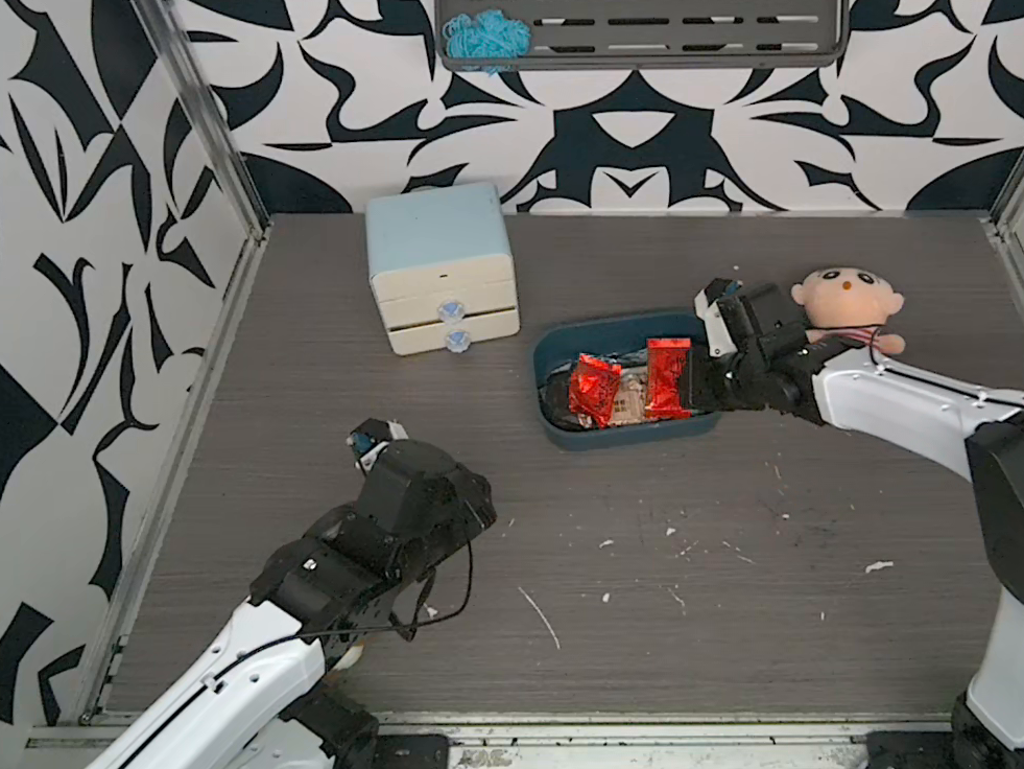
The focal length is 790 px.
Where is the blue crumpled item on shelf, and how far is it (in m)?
(491, 37), 0.920 m
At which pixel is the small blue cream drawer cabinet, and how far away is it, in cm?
(439, 265), 96.7 cm
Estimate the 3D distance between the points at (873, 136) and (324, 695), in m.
0.977
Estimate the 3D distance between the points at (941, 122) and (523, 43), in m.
0.621
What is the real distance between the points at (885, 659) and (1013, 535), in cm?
39.3
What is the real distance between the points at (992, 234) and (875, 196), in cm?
18.8
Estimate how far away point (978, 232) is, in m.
1.228
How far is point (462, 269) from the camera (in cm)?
97.3
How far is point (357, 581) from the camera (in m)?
0.571
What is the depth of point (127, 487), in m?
0.950
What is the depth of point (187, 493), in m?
0.947
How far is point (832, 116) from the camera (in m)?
1.134
